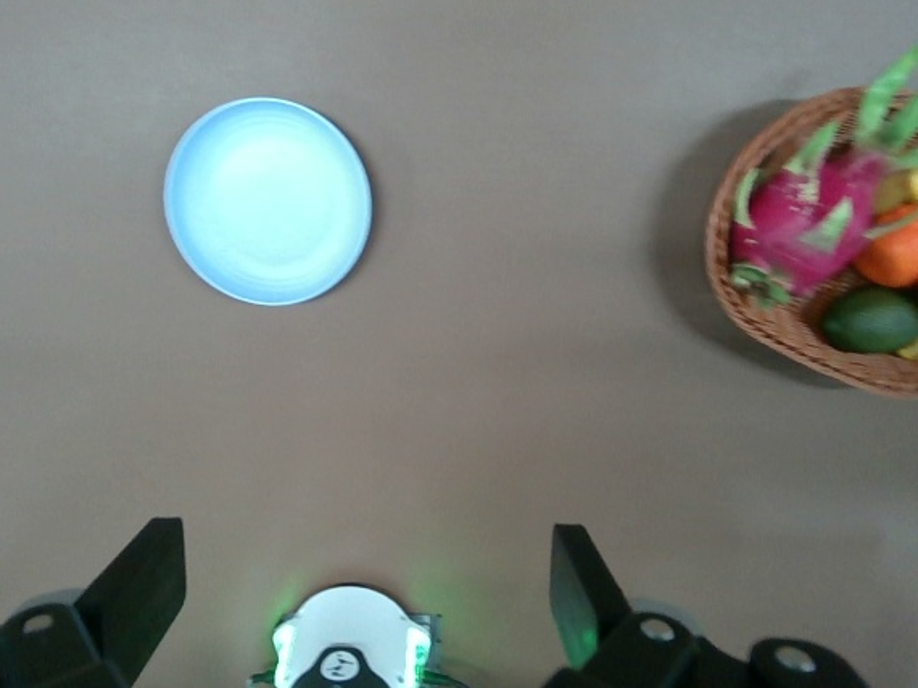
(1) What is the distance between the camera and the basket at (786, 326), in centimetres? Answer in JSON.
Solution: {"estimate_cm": 60.8}
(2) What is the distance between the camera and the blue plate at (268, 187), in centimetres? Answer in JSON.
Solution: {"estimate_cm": 61.7}
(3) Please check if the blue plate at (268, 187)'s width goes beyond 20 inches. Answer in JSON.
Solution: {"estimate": false}
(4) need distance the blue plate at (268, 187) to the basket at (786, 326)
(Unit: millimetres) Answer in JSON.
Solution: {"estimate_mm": 528}
